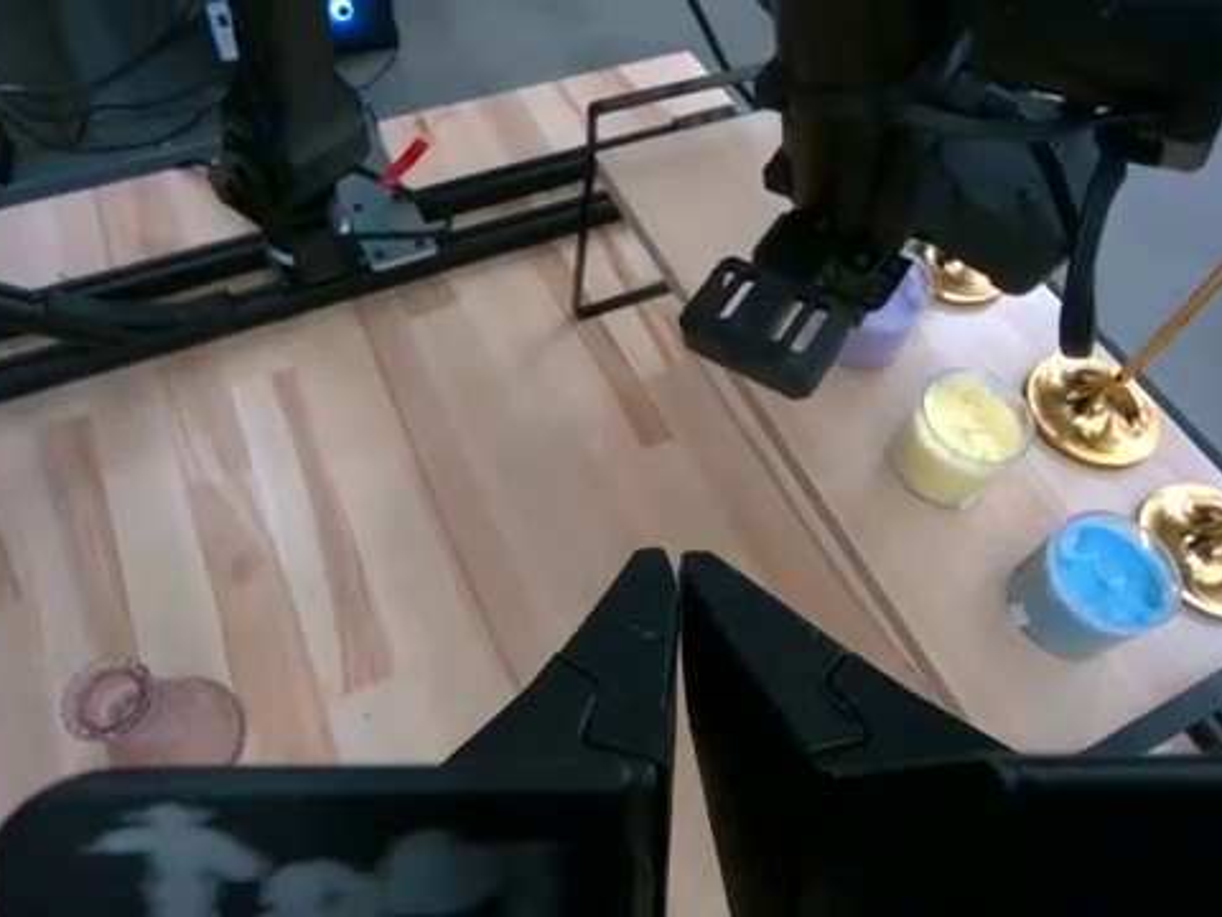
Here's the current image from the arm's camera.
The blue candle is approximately 6.3 centimetres in width.
